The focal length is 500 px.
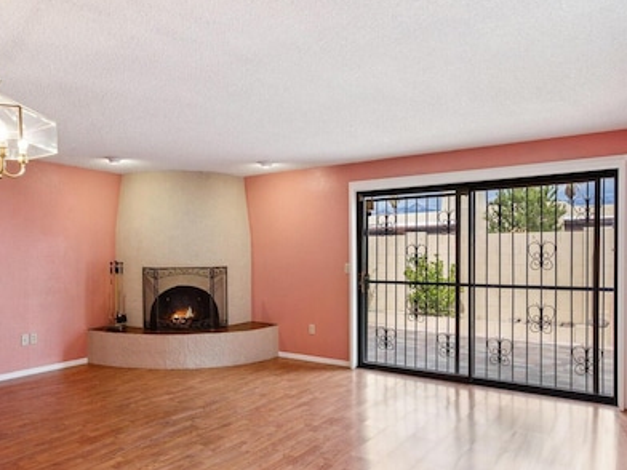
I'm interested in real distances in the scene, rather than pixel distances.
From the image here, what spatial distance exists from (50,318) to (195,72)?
13.2 feet

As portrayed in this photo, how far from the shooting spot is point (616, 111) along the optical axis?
418 cm

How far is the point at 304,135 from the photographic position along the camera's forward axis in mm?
4603

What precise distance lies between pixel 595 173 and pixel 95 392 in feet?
16.7

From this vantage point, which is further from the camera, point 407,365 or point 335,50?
point 407,365

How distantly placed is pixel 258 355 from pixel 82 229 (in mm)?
2725

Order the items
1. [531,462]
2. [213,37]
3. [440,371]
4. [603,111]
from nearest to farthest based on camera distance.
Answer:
1. [213,37]
2. [531,462]
3. [603,111]
4. [440,371]

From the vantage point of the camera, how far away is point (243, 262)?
678cm

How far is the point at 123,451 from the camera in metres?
3.24

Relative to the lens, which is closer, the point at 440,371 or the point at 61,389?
the point at 61,389

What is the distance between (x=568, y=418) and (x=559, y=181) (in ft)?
6.99

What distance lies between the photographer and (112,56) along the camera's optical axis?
2640 millimetres

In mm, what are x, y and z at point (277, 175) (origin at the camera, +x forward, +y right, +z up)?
(6713, -505, 795)

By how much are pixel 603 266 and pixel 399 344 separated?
8.58ft

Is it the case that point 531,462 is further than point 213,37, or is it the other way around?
point 531,462

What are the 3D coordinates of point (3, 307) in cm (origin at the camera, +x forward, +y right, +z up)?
(503, -338, -79)

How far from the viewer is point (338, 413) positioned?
168 inches

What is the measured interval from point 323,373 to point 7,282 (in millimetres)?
3677

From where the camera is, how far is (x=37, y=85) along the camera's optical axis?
301 cm

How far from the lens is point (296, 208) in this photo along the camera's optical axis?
6.55 m

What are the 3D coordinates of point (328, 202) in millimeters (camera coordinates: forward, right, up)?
(6280, 160, 398)

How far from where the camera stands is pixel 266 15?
7.51 feet

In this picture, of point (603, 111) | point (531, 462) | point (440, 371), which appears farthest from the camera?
point (440, 371)
